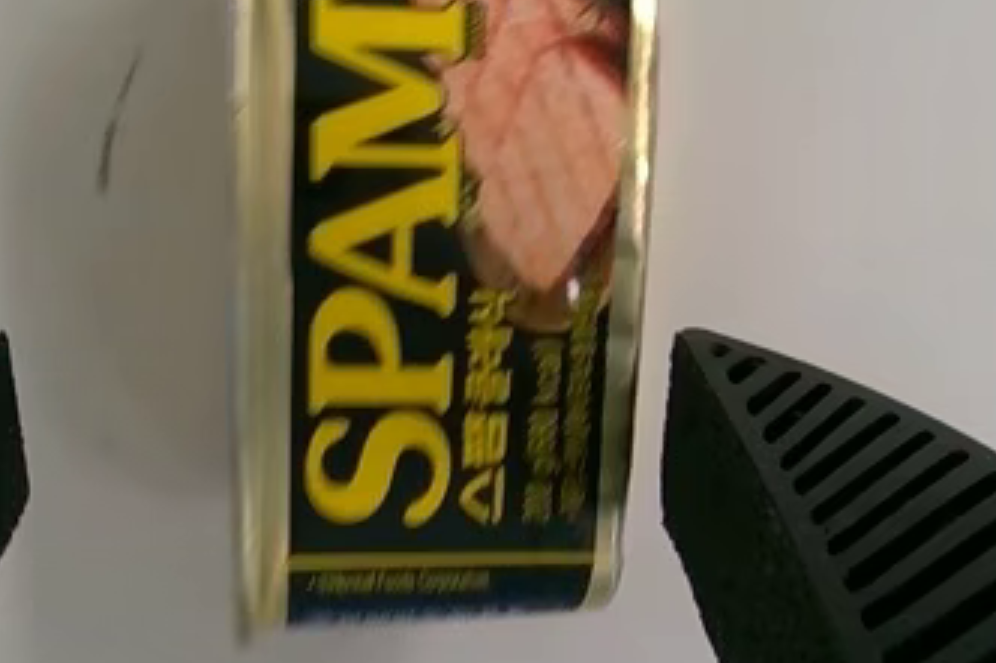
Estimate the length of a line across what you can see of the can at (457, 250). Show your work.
Actual span ≈ 4.7 cm
Edge pixels: (238, 250), (643, 250)
Span in the image = 643 − 238 = 405 px
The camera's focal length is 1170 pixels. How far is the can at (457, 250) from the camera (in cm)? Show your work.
Depth = focal length × actual span ÷ span in the image = 1170 × 4.7 ÷ 405 = 13.6 cm
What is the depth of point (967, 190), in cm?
19.8
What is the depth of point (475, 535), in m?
0.144
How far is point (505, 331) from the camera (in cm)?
13.8
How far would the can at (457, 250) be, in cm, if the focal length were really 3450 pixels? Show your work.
Depth = focal length × actual span ÷ span in the image = 3450 × 4.7 ÷ 405 = 40.0 cm
